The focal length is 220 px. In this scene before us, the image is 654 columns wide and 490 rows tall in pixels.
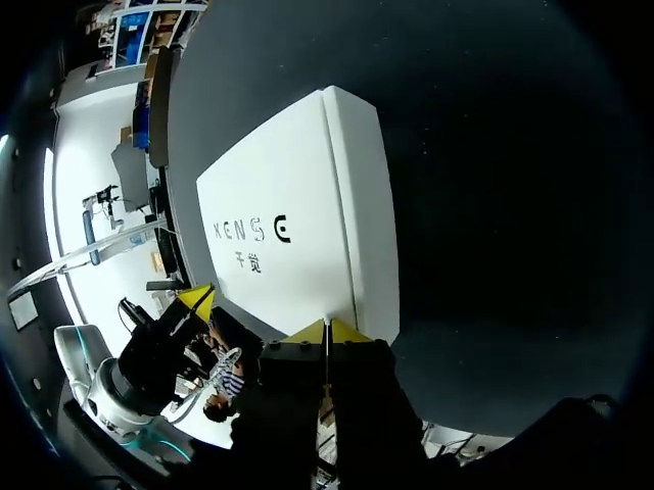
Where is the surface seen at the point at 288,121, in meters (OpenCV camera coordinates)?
(-0.018, -0.055, 0.084)

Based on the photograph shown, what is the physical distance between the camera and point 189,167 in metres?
0.335

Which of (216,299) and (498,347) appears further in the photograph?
(216,299)

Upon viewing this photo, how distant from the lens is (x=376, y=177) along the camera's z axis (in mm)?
88

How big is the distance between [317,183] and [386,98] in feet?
0.199

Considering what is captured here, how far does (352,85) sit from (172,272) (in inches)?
59.48

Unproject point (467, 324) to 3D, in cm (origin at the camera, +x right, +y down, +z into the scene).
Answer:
(7.4, 4.2, 9.3)

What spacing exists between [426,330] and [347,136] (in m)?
0.111

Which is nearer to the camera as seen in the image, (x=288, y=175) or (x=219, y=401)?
(x=288, y=175)

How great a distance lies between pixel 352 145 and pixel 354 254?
0.140 feet

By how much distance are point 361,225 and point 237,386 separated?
6.621 ft

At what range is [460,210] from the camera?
0.084 m

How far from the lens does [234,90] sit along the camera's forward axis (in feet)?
0.569

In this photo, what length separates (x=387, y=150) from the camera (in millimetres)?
99

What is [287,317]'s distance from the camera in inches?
5.17

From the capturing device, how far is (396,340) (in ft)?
0.421

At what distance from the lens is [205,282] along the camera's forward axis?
45.4 centimetres

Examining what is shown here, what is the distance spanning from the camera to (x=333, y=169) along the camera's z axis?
7.7 cm

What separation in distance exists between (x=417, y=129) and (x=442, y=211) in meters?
0.041

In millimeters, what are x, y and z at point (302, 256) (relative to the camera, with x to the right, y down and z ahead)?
(-13, 5, 102)

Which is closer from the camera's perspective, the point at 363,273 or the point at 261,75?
the point at 363,273

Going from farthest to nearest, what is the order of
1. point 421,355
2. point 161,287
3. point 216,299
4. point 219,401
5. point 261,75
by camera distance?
point 219,401
point 161,287
point 216,299
point 261,75
point 421,355

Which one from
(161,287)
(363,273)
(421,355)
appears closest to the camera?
(363,273)
